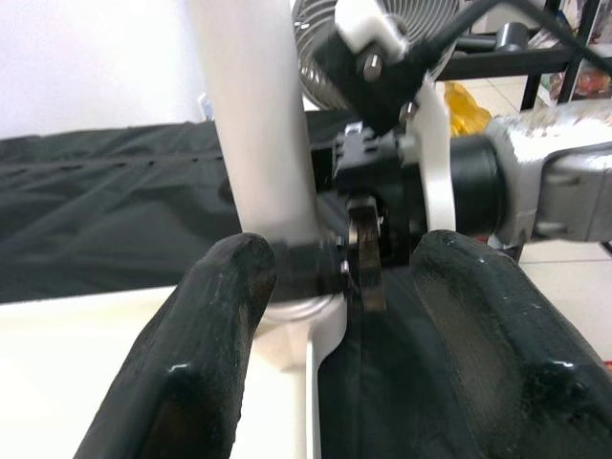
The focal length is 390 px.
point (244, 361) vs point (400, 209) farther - point (400, 209)
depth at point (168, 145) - 42.7 cm
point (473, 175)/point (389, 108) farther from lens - point (473, 175)
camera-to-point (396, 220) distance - 16.0 cm
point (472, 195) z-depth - 16.1 cm
